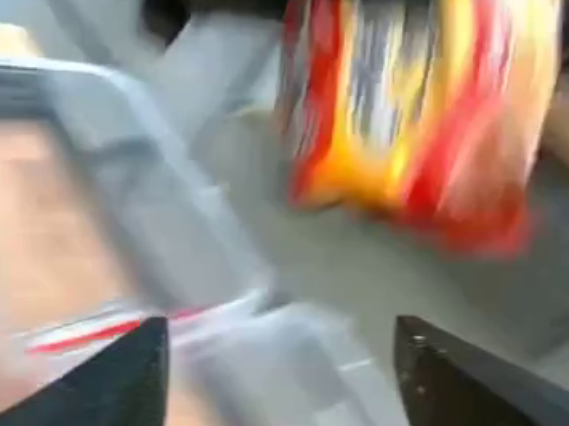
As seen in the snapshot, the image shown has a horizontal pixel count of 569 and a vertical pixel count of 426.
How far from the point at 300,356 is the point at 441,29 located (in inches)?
9.98

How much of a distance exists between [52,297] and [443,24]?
38.1 cm

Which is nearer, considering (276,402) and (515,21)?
(515,21)

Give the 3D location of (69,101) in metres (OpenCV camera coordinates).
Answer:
(-0.236, -0.122, 0.559)

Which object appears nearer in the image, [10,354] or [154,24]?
[154,24]

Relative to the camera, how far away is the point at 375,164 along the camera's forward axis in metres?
0.180

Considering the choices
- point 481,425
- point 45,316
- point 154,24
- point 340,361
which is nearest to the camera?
point 481,425

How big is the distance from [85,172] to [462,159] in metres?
0.473

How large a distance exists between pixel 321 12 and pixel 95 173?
17.56 inches

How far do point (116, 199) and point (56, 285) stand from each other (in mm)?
137

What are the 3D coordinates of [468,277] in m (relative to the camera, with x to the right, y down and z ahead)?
(0.873, 0.314, 2.562)

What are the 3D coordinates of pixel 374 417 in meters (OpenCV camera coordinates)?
(0.058, 0.134, 0.340)

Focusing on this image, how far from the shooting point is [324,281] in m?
2.023

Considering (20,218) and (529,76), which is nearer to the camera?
(529,76)

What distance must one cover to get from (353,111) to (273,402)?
11.05 inches

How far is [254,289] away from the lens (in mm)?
388

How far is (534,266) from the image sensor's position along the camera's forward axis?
275.7cm

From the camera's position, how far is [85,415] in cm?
6.1

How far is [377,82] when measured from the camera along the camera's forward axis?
0.590 feet

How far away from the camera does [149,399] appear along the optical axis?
84mm

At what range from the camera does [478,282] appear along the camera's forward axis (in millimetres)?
2550

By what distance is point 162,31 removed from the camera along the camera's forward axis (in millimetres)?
226

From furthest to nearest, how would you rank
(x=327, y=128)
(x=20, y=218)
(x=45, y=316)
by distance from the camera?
1. (x=20, y=218)
2. (x=45, y=316)
3. (x=327, y=128)
